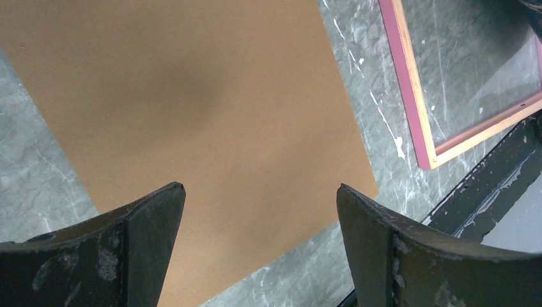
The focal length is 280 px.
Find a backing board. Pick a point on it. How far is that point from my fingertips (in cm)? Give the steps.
Where the fingertips would meet: pixel (258, 187), depth ~ 14.9 cm
Backing board: pixel (192, 115), depth ~ 28.4 cm
Ahead = object depth - fingertip depth = 28.4 - 14.9 = 13.5 cm
Right of the fingertips ~ -7.5 cm
Down from the fingertips ~ -5.9 cm
Distance = sqrt(ahead**2 + right**2 + down**2) = sqrt(13.5**2 + (-7.5)**2 + (-5.9)**2) = 16.5 cm
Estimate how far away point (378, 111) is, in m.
0.37
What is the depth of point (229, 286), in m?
0.32
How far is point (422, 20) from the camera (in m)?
0.38
